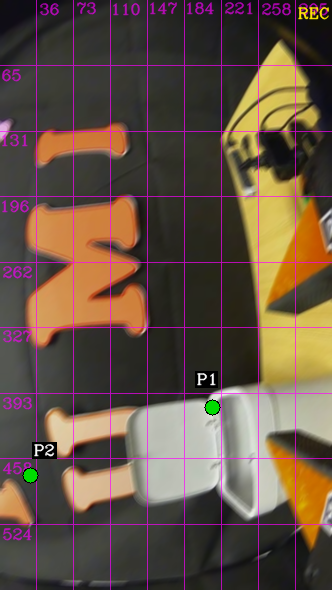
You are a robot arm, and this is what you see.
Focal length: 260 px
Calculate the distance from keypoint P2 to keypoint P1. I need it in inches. About 23.9 inches, straight-line.
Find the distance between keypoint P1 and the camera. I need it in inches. Approximately 19.6 inches.
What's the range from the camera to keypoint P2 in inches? I'd estimate 19.1 inches.
